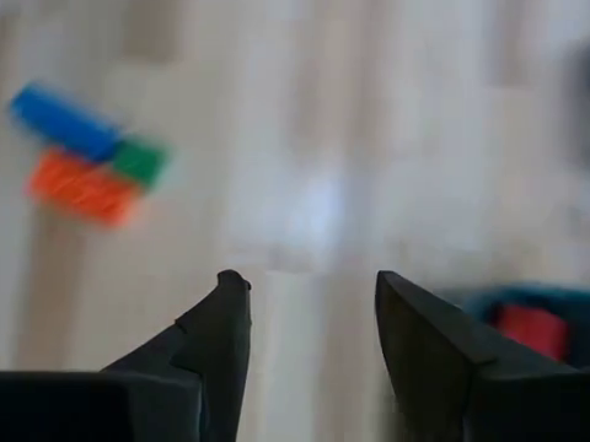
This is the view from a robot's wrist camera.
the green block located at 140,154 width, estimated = 3 cm
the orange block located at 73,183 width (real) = 3 cm
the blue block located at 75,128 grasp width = 3 cm
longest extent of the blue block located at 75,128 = 7 cm
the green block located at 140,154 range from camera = 27 cm
